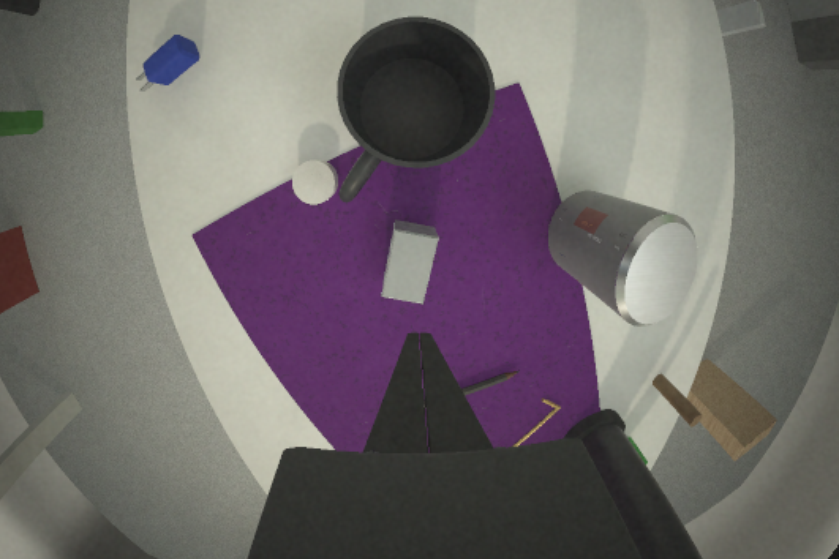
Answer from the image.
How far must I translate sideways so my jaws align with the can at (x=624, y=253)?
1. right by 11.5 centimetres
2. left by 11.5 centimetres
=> 1
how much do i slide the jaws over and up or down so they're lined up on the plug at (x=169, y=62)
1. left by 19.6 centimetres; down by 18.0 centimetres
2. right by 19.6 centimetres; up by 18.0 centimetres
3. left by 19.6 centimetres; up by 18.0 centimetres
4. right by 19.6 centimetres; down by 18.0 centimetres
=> 3
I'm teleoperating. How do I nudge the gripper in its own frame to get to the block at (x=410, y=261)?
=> Left by 0.3 centimetres; up by 1.8 centimetres; forward by 6.9 centimetres
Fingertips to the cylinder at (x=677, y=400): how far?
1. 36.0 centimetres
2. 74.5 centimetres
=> 1
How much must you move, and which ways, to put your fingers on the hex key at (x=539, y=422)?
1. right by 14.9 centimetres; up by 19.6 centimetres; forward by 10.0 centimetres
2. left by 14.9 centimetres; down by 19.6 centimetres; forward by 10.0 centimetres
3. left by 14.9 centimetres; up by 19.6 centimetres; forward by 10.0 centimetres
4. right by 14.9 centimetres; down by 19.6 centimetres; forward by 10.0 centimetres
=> 4
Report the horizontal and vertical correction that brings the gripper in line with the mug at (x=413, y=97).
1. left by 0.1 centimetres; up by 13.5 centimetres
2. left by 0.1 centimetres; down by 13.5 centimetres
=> 1
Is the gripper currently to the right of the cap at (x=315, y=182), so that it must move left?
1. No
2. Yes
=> 2
